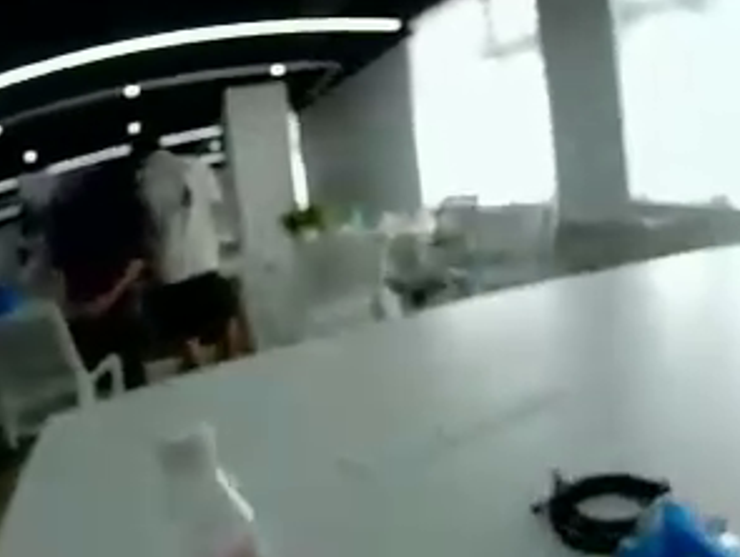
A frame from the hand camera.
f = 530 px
camera range gap pixel 169,189 over pixel 76,435:
165.8 cm
the round white table located at 382,533 camera depth:
41.0 cm
extra depth of pixel 630,21 over pixel 608,304:
136.1 cm
pixel 595,131 vs pixel 585,493 depth delta:
239.2 cm
d(pixel 169,189, the round white table located at 382,533):
235.2 cm
pixel 550,375 depth:
70.2 cm
real distance pixel 76,435 to pixel 585,493:
79.4 cm
